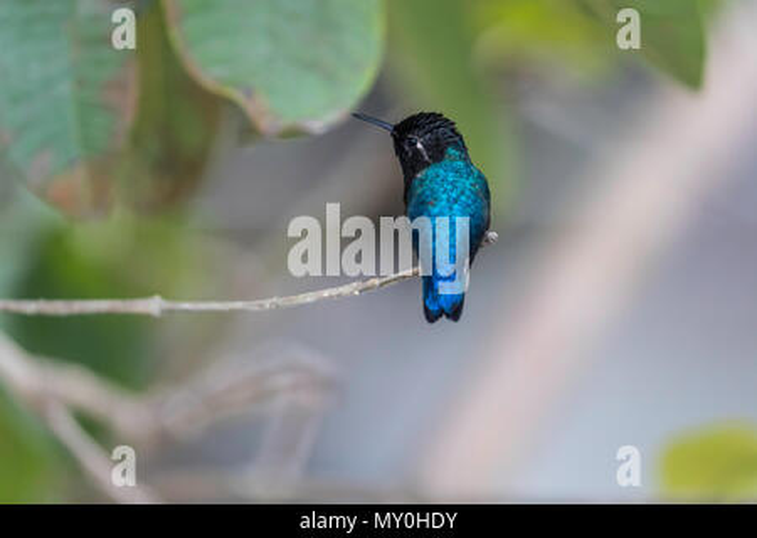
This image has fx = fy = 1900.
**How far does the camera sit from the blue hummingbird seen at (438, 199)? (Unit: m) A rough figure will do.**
Looks like 0.41 metres.

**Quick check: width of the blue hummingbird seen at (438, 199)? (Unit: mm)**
Best guess: 18 millimetres.

